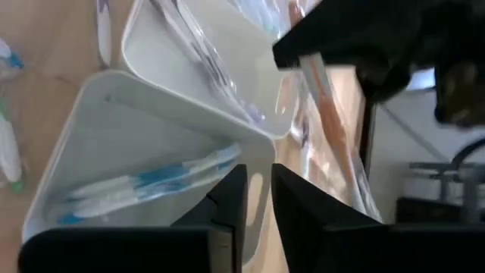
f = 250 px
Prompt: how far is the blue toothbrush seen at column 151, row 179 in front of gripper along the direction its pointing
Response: Along the gripper's pointing direction, the blue toothbrush seen at column 151, row 179 lies ahead of the fingertips by 12.4 centimeters.

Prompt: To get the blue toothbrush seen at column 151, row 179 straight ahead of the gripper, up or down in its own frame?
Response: In the gripper's frame, the vertical direction toward the blue toothbrush seen at column 151, row 179 is down.

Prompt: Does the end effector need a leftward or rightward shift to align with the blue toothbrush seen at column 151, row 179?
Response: The blue toothbrush seen at column 151, row 179 is positioned to the gripper's left.

